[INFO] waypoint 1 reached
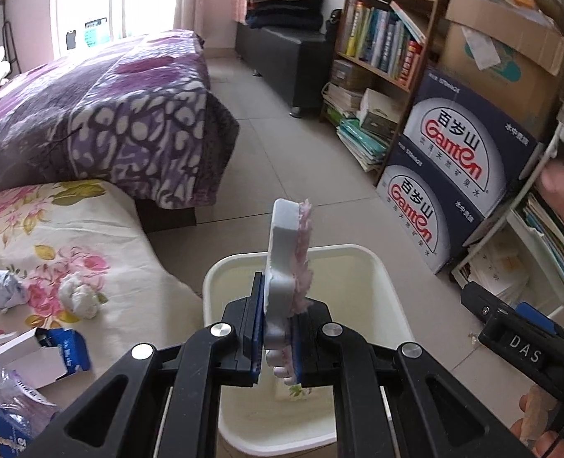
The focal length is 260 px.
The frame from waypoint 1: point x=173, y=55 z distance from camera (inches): 24.1
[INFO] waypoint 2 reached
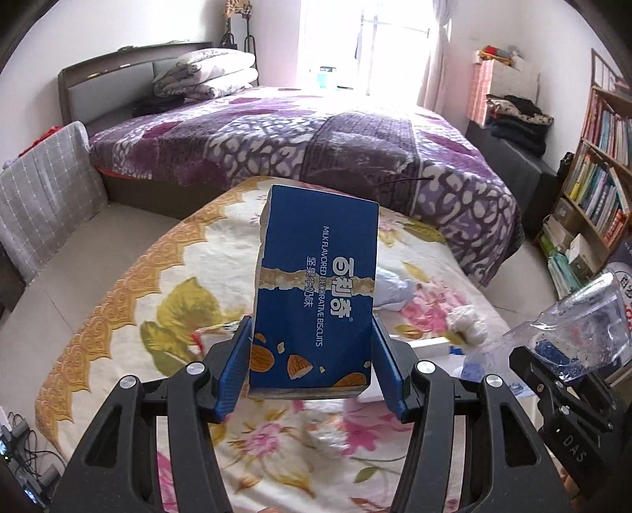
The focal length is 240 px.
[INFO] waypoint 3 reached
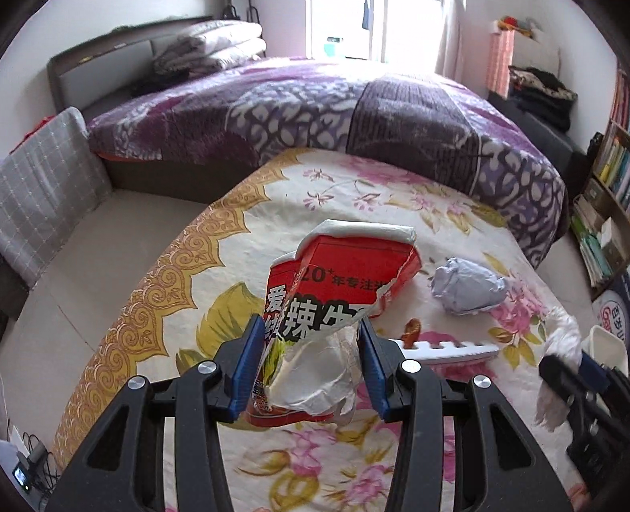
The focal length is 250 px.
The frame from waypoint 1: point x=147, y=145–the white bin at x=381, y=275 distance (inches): 17.0
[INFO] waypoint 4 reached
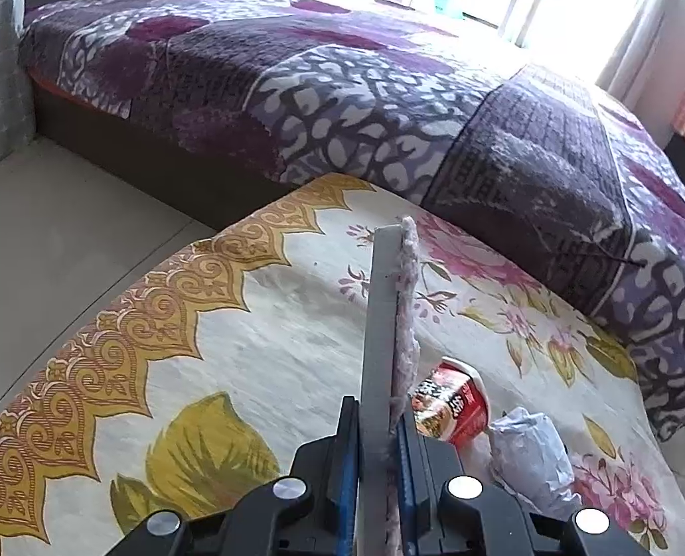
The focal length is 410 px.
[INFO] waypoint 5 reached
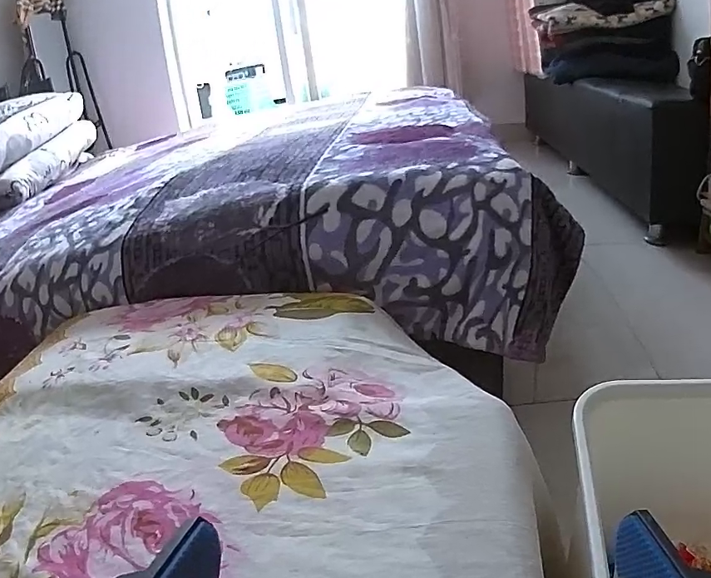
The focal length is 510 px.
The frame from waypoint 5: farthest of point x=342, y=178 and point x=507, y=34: point x=507, y=34
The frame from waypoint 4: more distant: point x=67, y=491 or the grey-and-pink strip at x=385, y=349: point x=67, y=491
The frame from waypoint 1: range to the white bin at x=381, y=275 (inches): 12.2
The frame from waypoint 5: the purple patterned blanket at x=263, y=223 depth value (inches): 24.9
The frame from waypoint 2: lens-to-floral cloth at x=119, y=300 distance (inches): 11.0
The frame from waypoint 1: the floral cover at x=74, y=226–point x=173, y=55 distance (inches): 24.8
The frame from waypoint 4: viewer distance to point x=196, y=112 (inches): 23.1
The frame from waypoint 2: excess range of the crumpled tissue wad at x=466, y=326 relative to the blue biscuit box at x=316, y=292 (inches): 6.2
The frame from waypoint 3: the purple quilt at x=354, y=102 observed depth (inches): 17.2
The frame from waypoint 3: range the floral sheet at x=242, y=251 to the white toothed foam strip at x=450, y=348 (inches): 9.9
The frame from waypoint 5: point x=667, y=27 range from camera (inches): 57.3
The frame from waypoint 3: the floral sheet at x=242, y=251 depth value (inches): 11.4
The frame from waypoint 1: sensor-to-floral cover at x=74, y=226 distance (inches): 11.3
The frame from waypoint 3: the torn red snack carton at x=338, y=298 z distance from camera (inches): 3.4
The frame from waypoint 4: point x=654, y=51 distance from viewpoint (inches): 57.5
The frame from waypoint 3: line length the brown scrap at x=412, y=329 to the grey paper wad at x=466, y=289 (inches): 2.8
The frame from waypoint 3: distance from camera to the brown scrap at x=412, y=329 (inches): 8.4
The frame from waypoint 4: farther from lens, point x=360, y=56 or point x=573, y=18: point x=573, y=18
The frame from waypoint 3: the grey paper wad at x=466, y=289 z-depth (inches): 8.4
